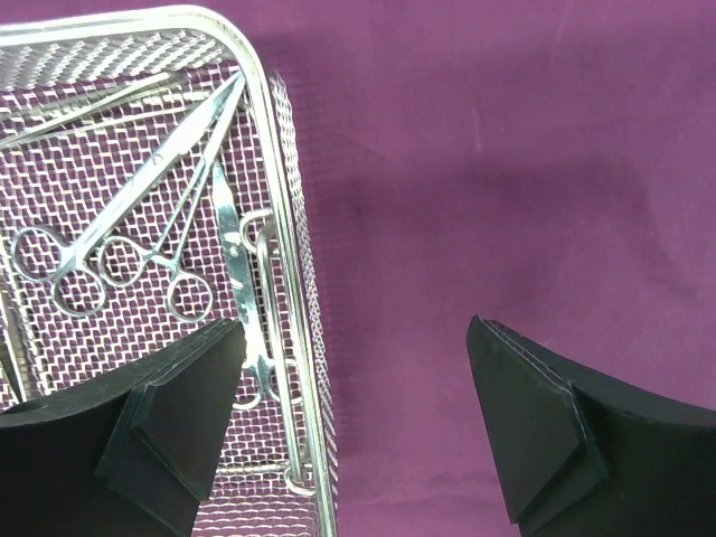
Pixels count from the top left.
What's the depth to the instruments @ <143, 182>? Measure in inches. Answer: 8.0 in
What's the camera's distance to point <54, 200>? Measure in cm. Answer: 21.1 cm
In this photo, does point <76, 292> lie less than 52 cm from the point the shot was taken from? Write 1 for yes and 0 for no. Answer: 1
